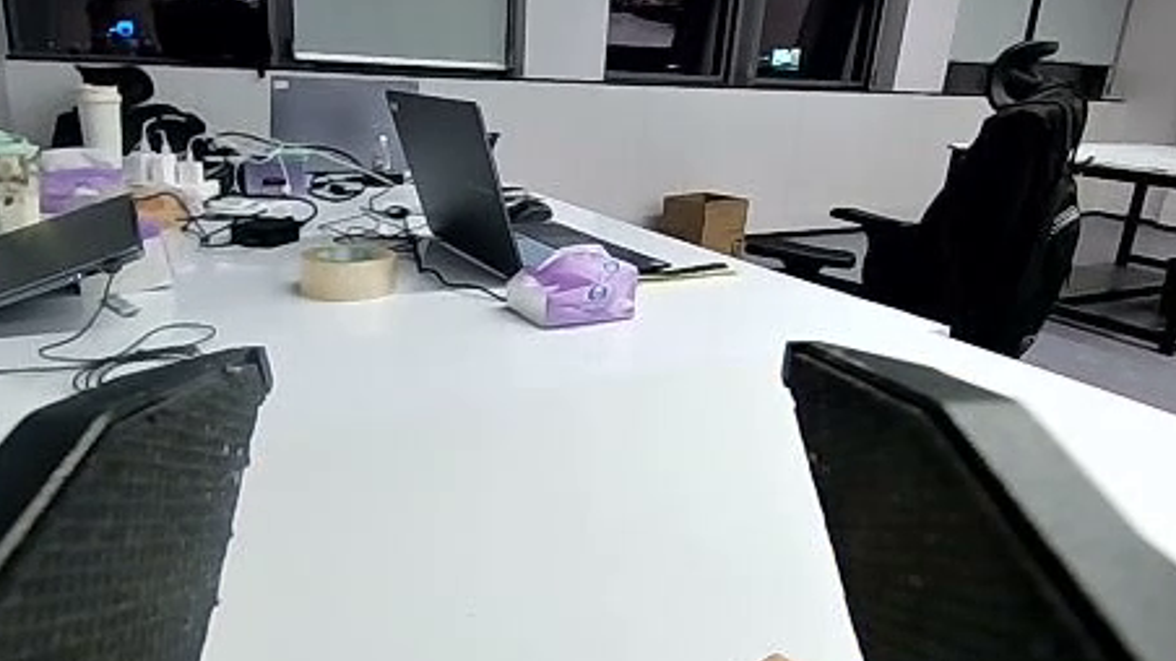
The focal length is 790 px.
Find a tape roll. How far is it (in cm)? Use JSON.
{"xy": [347, 271], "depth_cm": 88.7}
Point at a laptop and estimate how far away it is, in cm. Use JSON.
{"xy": [456, 183], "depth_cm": 104.0}
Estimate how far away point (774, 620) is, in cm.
40.2
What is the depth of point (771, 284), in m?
1.04
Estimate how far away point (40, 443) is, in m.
0.07
